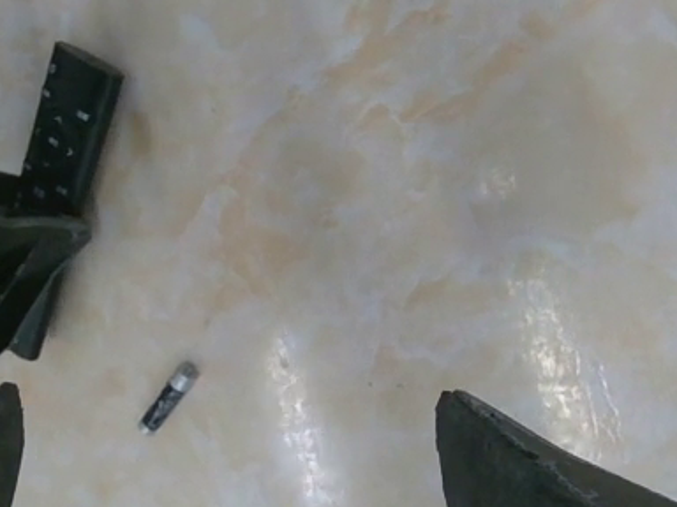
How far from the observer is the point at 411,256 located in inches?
11.89

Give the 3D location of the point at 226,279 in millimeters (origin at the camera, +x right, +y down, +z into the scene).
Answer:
(-50, 11, 336)

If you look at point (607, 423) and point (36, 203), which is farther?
point (36, 203)

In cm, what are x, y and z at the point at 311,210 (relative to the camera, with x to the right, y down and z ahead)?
(-1.2, -1.7, 31.5)

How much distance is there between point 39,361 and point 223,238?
138 mm

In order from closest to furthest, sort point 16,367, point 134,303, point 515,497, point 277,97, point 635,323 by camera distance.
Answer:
point 515,497 < point 635,323 < point 277,97 < point 134,303 < point 16,367

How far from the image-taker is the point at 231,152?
326mm

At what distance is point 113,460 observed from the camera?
1.247 feet

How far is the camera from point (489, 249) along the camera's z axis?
0.290 metres

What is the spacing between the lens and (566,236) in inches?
10.99

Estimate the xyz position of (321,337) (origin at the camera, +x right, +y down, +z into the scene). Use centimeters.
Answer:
(-0.8, 3.5, 32.2)

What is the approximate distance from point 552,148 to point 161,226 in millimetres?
171

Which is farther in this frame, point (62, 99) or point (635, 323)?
point (62, 99)

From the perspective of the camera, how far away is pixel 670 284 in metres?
0.269

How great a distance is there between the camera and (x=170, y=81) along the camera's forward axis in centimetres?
33.2

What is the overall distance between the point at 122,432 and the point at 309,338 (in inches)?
4.80

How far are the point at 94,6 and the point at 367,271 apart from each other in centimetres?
17.4

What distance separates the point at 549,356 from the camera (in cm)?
28.7

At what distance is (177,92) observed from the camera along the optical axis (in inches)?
13.06

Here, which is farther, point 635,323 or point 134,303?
point 134,303

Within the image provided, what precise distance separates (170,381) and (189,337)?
0.024 m

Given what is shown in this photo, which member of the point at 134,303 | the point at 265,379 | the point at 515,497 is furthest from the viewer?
the point at 134,303

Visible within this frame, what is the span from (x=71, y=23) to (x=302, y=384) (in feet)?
0.649
